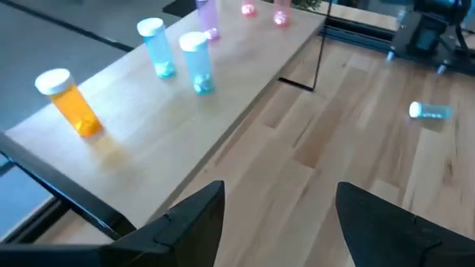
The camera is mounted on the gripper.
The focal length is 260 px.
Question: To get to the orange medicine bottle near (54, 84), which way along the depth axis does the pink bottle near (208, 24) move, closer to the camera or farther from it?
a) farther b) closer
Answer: b)

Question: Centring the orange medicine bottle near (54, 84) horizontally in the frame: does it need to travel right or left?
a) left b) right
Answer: b)

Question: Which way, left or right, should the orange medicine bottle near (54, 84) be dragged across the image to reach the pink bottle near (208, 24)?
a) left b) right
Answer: b)

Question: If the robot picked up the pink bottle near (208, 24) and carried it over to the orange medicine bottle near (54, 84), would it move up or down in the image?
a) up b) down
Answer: b)

